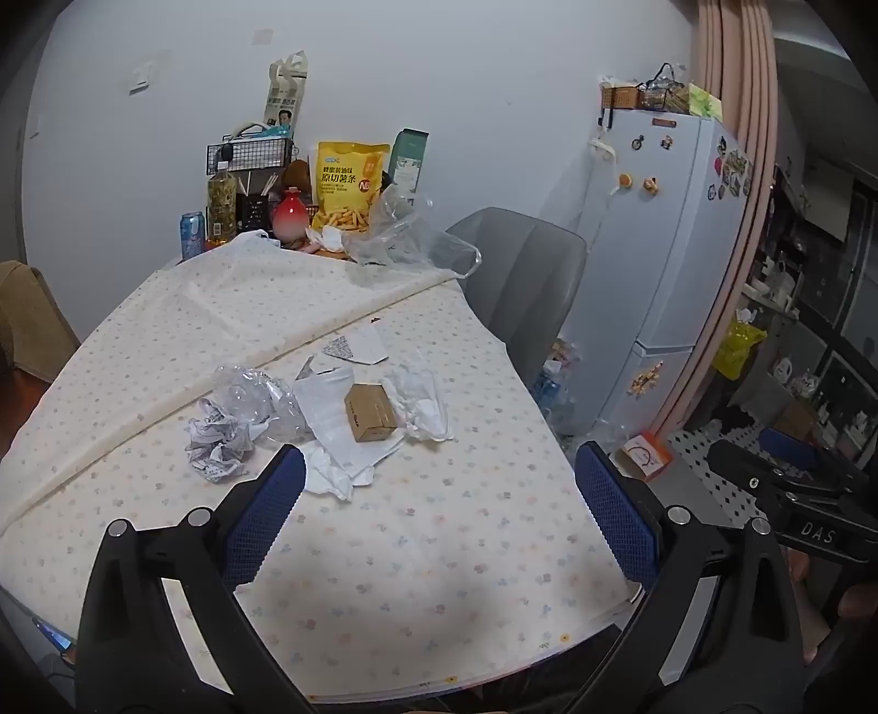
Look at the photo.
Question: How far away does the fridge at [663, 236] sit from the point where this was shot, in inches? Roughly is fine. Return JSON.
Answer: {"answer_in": 35}

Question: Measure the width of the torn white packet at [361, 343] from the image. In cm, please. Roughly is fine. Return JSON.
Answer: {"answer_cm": 4}

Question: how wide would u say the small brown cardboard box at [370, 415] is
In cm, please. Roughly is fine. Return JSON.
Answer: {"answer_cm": 4}

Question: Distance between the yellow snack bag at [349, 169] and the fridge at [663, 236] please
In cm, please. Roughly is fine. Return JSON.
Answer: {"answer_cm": 100}

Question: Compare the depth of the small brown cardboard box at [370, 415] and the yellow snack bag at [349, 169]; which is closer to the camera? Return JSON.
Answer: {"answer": "small brown cardboard box"}

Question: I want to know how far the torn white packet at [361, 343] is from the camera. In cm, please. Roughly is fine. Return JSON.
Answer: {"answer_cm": 41}

